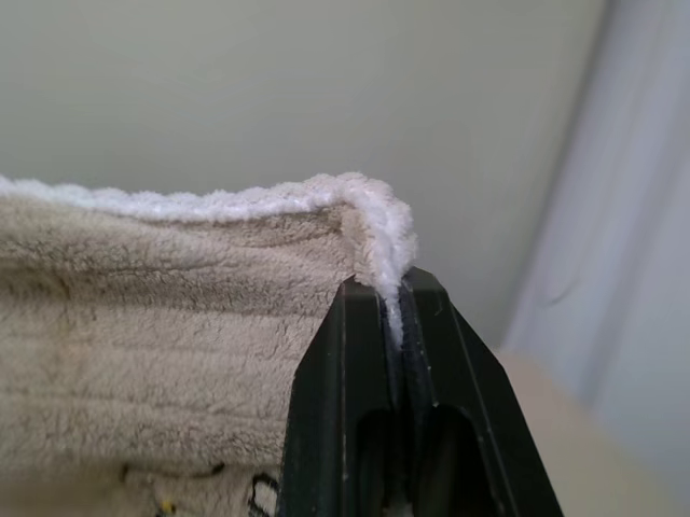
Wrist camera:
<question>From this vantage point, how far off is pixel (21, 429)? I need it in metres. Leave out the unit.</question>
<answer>0.09</answer>
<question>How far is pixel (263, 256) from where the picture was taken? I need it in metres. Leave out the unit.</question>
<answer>0.10</answer>
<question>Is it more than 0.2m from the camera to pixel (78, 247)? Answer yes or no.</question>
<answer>no</answer>
